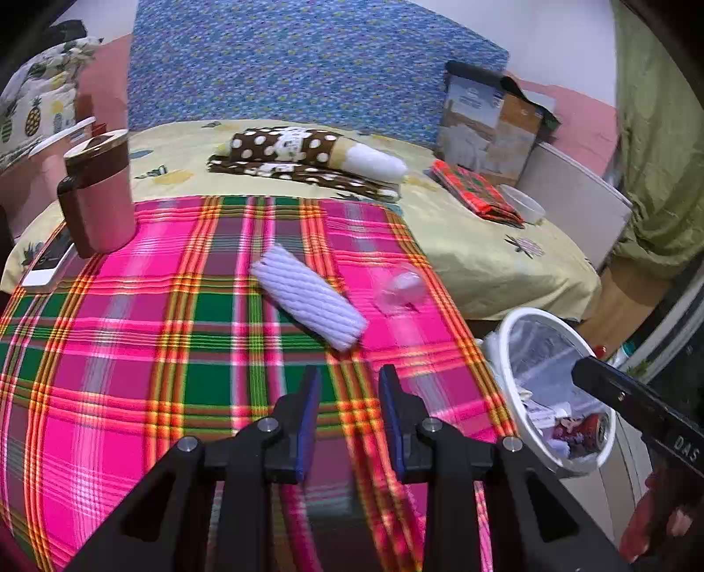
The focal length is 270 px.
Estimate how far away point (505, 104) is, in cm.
71.9
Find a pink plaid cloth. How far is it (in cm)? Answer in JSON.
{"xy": [133, 352], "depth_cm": 16.4}
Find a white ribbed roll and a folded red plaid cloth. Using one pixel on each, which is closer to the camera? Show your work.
White ribbed roll: at (307, 300), depth ~ 20.8 cm
Folded red plaid cloth: at (475, 191), depth ~ 78.9 cm
Depths: 20.8 < 78.9
Closer: white ribbed roll
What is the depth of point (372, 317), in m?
0.25
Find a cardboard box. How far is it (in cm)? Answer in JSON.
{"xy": [488, 127], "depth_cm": 84.1}
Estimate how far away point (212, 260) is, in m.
0.25
